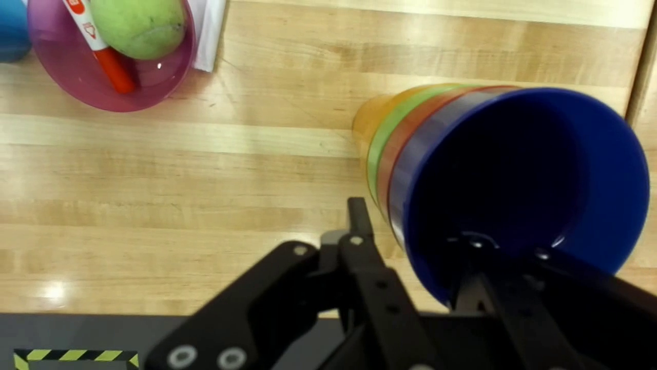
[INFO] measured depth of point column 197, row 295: 15.1 in.
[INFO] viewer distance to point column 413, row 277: 15.2 in.
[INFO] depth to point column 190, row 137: 13.5 in.
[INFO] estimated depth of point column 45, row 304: 14.9 in.
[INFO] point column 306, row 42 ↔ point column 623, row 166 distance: 10.2 in.
